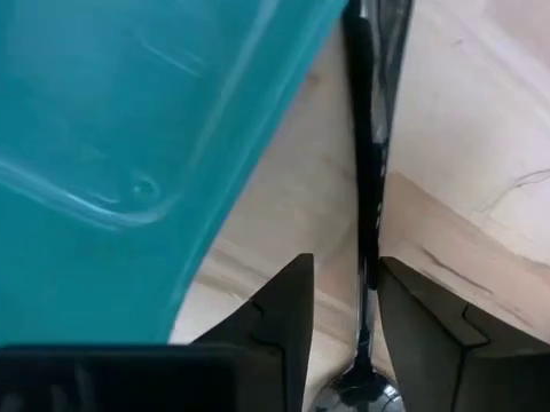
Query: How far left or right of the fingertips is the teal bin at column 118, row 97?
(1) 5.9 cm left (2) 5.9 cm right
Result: 1
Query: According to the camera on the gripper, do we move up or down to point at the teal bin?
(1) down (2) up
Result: 2
